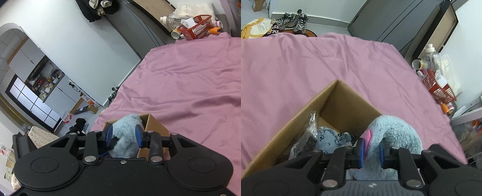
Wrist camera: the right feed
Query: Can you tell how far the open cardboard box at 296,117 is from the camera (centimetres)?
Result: 13.9
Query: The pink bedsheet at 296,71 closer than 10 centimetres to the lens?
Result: No
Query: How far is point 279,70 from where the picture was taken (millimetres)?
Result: 254
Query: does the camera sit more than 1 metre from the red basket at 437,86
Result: No
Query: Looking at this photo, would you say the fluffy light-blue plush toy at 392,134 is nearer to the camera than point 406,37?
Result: Yes
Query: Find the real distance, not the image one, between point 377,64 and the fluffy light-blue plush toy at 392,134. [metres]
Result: 0.351
